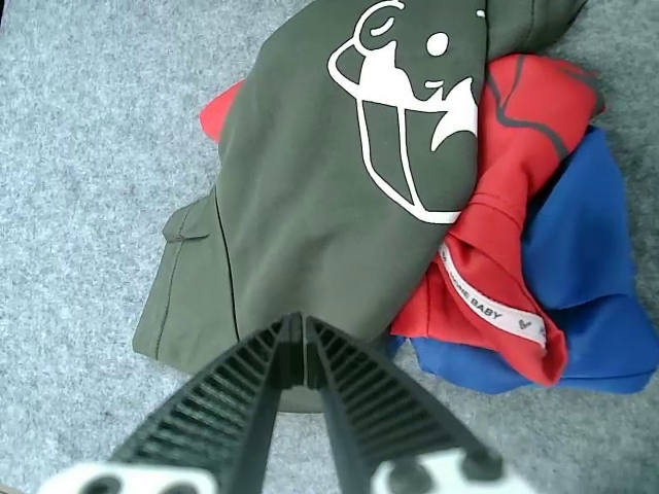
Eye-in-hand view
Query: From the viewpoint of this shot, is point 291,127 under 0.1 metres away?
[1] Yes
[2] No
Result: [2] No
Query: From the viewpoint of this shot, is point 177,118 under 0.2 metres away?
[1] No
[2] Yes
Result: [1] No
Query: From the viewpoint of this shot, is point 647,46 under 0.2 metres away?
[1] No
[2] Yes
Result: [1] No
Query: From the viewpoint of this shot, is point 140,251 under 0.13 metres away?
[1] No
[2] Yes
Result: [1] No
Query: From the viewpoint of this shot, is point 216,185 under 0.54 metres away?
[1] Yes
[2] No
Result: [1] Yes
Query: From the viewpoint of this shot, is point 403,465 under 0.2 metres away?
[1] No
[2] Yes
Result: [2] Yes
